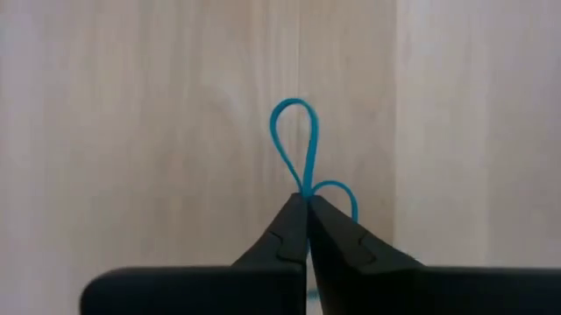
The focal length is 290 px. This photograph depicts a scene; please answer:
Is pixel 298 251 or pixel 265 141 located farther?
pixel 265 141

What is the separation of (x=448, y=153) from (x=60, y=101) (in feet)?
0.603

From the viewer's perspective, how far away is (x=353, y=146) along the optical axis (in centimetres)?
13.5

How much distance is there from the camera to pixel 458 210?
0.448 feet

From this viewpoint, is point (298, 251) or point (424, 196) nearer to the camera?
point (298, 251)

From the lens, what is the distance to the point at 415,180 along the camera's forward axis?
0.136 m

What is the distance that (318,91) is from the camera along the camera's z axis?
0.134 metres

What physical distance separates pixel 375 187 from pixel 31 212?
15.8 cm

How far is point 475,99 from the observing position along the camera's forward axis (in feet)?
0.452

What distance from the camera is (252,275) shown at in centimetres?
3.5

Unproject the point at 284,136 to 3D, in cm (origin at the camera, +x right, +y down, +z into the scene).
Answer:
(0.1, -1.1, 13.3)

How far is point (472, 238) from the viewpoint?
13.7cm

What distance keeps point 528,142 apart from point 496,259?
0.060 meters

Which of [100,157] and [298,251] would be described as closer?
[298,251]

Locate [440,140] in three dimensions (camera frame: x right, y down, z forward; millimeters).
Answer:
(77, -9, 137)

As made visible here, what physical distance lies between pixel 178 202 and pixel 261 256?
0.082 m

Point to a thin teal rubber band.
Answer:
(294,131)

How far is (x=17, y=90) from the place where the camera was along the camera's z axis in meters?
0.128
